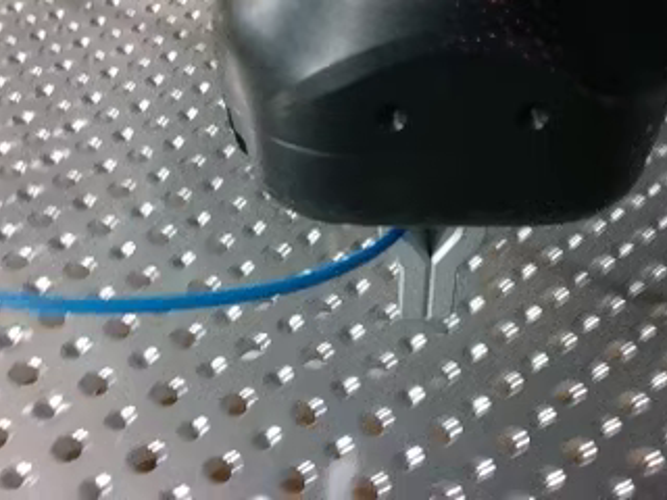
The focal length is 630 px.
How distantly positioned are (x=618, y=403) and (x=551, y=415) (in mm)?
24

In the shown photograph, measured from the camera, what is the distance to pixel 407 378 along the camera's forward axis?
0.195 m

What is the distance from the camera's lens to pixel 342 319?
0.208 metres

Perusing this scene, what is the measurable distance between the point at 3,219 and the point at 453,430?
0.545 feet

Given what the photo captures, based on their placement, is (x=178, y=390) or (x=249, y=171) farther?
(x=249, y=171)

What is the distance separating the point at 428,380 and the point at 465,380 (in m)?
0.012

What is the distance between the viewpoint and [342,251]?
229mm

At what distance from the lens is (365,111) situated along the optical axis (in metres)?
0.078

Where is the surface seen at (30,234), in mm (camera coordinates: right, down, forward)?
(-102, -5, 222)

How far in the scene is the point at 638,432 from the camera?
7.41 inches

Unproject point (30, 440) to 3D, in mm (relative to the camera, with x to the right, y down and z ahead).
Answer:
(-81, 51, 174)

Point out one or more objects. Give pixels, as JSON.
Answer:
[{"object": "blue cable", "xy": [136, 303]}]

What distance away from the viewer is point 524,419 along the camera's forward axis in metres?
0.188

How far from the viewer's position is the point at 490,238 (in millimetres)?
239

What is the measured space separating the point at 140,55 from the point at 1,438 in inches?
7.40

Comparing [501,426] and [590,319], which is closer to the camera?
[501,426]

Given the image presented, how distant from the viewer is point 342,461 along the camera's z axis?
17.6cm

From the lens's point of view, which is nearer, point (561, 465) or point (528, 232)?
point (561, 465)
